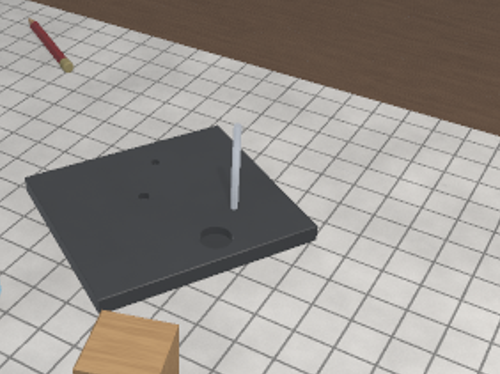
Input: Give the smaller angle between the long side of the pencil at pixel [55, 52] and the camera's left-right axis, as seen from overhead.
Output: about 60 deg
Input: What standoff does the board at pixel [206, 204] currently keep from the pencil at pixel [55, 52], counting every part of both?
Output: about 13.9 cm
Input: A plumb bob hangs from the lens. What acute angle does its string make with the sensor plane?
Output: about 36 deg
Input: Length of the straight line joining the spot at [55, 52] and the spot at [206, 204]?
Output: about 24.2 cm
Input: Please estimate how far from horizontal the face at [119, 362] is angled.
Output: about 0 deg
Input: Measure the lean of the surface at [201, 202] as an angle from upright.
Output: about 90 deg
